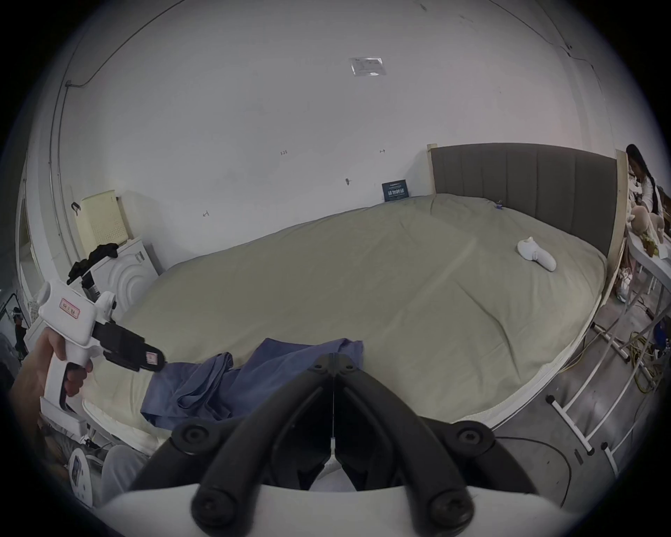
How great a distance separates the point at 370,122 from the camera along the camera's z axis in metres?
1.029

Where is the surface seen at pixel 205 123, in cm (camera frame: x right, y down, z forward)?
(-85.0, -94.8, 88.1)

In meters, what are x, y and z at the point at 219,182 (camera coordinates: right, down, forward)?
(-0.753, -0.564, 1.074)

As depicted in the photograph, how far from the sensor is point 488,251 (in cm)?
43.5

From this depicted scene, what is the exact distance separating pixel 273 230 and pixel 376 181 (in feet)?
2.474

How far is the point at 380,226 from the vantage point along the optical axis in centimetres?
78.0

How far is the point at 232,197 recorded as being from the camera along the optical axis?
1.129m

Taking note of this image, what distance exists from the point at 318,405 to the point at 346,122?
1.357m

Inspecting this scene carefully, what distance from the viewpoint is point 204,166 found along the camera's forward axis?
1.008 metres

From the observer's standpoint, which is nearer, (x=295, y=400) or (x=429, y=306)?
(x=295, y=400)

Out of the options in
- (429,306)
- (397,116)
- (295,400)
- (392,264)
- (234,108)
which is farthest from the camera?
(397,116)

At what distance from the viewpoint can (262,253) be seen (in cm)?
85.2

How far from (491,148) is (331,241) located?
81.8 centimetres

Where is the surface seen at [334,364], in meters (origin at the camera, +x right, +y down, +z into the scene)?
(-0.001, 0.048, 0.092)

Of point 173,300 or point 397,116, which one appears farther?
point 397,116

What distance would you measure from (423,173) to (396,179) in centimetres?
21.5

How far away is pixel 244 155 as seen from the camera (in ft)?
3.376

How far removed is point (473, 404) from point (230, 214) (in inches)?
56.48

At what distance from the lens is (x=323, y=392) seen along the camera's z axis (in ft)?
0.246

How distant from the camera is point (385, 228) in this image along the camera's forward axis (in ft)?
2.457

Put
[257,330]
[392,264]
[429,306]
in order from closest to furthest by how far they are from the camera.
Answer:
[429,306]
[257,330]
[392,264]

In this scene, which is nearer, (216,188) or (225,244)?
(216,188)

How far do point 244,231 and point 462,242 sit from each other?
48.74 inches
